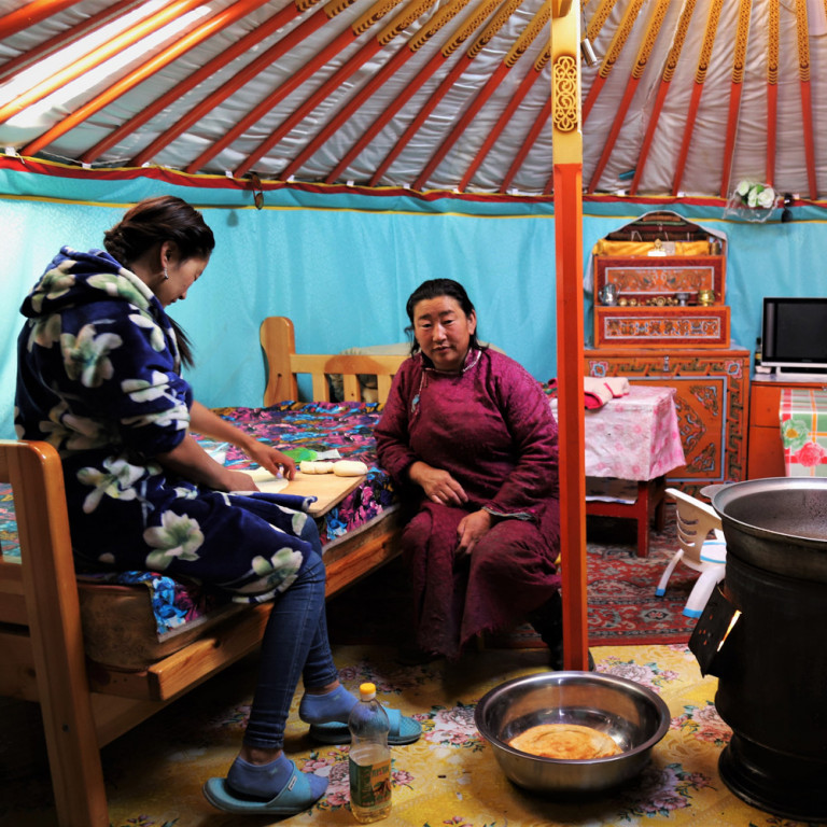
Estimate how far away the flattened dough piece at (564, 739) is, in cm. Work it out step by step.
Edge pixels: (508, 743), (622, 750)
True span: about 27.1 cm
Apparent span = sqrt((622 - 508)^2 + (750 - 743)^2) = 114 px
Focal length: about 770 px
Distance = focal length * true span / apparent span = 770 * 27.1 / 114 = 183.0 cm
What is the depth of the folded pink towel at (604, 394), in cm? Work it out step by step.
Edge pixels: (584, 392), (629, 392)
True span: about 19.6 cm
Apparent span = 629 - 584 = 45 px
Distance = focal length * true span / apparent span = 770 * 19.6 / 45 = 335.4 cm
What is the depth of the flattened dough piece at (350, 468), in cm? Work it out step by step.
Edge pixels: (332, 468), (368, 469)
True span: about 10.3 cm
Apparent span = sqrt((368 - 332)^2 + (469 - 468)^2) = 36 px
Distance = focal length * true span / apparent span = 770 * 10.3 / 36 = 220.3 cm
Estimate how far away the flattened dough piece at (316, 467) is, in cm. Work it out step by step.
Edge pixels: (298, 467), (333, 467)
True span: about 10.0 cm
Apparent span = 333 - 298 = 35 px
Distance = focal length * true span / apparent span = 770 * 10.0 / 35 = 220.0 cm
